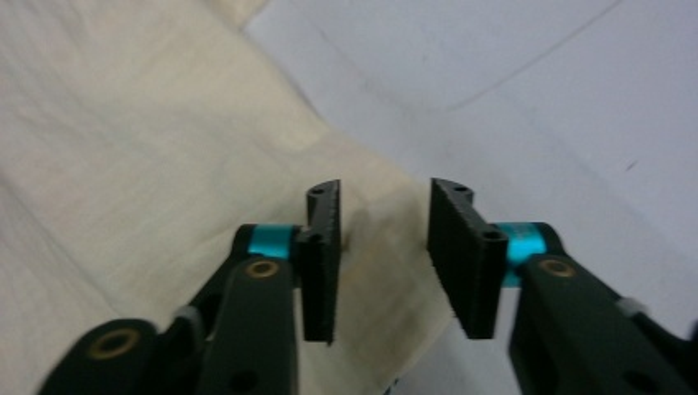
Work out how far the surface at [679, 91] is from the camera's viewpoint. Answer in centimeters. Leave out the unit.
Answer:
13.1
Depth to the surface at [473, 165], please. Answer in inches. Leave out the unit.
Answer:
5.1
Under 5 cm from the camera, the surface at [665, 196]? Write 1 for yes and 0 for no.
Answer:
0
